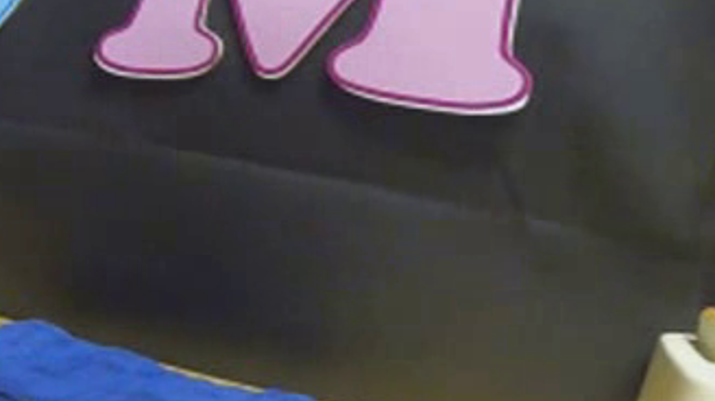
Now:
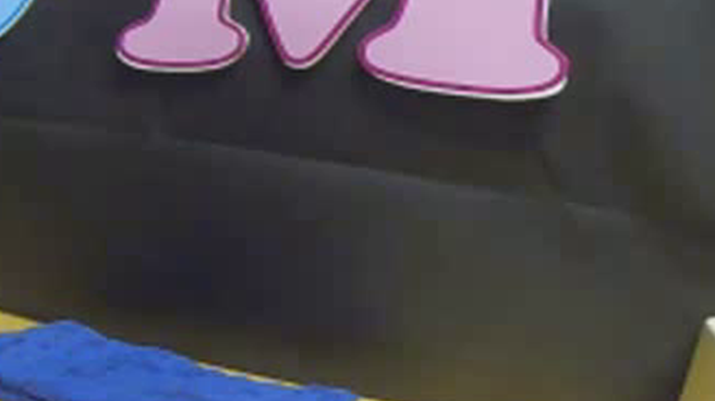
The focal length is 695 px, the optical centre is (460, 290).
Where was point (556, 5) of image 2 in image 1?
[523, 21]
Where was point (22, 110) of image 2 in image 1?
[1, 110]
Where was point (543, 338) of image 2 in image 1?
[499, 350]
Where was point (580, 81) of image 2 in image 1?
[543, 97]
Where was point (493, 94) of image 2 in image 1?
[457, 108]
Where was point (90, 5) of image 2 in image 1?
[72, 10]
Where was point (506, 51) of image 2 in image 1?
[472, 65]
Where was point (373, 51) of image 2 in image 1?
[342, 63]
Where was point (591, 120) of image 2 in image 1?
[553, 136]
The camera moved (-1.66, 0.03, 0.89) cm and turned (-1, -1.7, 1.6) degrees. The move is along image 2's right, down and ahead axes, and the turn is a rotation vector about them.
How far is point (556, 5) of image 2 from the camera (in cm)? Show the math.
Same point in image 1: (523, 21)
Lens distortion: too large to triangulate
Depth by eye ≈ 50.0 cm
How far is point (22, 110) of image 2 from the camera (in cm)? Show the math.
Same point in image 1: (1, 110)
Lens distortion: too large to triangulate
Depth by eye ≈ 57.2 cm
